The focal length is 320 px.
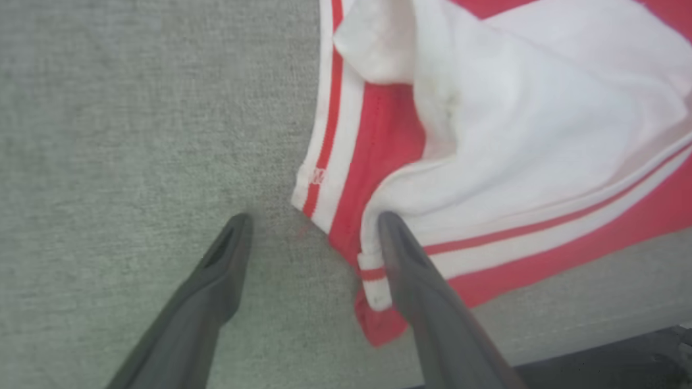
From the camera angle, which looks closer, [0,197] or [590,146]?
[0,197]

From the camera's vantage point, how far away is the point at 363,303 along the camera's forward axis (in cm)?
11.6

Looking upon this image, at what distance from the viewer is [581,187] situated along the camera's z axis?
0.125m

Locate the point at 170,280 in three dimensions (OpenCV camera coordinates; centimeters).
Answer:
(-5.8, 2.9, 10.4)

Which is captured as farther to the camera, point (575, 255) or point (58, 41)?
point (575, 255)

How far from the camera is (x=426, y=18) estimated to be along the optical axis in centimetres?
8.5

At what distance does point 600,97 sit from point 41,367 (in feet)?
0.685

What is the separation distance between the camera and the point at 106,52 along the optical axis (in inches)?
4.04

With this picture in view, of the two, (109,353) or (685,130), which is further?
(685,130)

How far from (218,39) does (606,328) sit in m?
0.200

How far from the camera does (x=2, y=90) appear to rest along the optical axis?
0.315 ft

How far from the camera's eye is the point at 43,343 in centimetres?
9.8

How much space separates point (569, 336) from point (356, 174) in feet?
0.399

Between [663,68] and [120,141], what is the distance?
20.1 centimetres

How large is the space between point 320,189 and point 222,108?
43 mm

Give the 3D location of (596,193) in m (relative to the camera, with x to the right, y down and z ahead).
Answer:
(0.096, -0.001, 0.127)

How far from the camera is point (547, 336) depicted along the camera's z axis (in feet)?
0.460

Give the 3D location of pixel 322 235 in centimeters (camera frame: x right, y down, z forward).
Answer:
(-0.8, 1.5, 11.4)

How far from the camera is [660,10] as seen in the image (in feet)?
0.449

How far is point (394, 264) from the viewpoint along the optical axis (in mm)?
89

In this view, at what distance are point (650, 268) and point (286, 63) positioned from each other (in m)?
0.176
